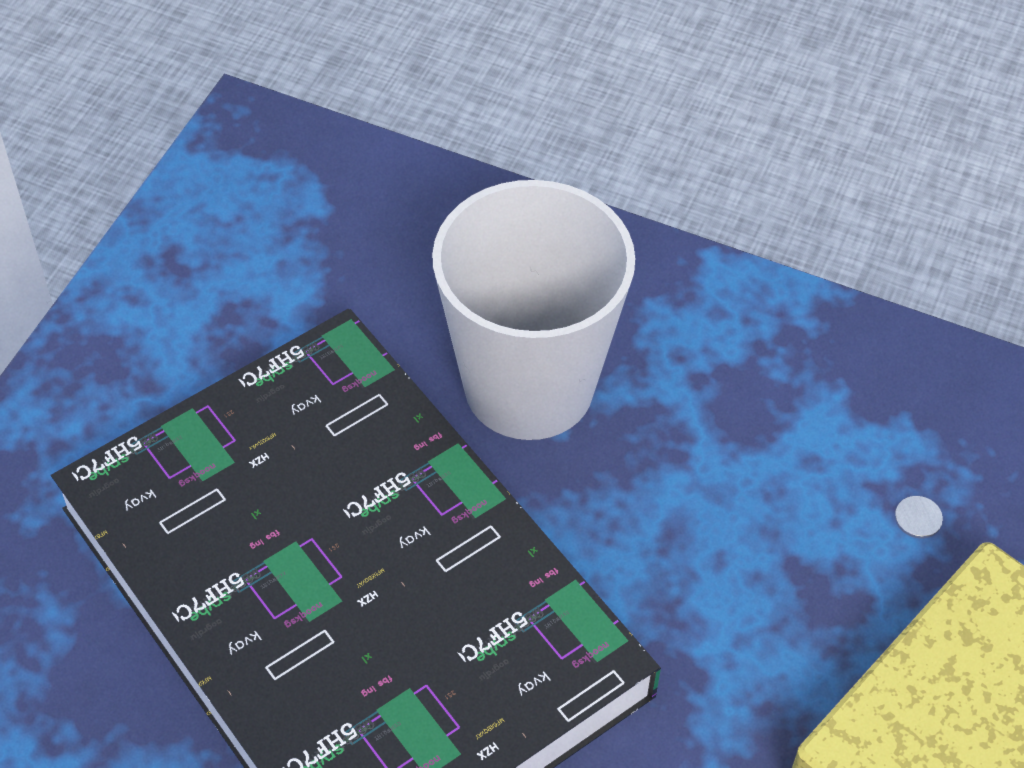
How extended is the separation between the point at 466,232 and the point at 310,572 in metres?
0.140

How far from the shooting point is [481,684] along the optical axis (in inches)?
25.41

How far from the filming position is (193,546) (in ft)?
2.216

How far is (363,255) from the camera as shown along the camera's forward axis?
785 mm

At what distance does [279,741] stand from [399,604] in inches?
2.57

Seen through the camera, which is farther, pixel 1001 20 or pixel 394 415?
pixel 1001 20

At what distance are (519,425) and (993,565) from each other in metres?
0.185

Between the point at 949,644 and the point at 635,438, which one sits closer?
the point at 949,644

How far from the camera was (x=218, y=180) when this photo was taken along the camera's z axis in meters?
0.808

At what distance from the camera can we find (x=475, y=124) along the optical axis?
1700 mm

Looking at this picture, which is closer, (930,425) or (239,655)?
(239,655)

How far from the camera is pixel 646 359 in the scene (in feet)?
2.481

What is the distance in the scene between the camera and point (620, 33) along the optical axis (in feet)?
5.806

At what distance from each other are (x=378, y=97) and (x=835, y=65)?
427 mm

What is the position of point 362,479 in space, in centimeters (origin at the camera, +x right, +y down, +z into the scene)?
(-5.5, 3.5, 69.3)

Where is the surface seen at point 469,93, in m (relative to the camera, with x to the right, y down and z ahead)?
(-0.039, -0.267, 1.722)

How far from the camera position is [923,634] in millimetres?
644
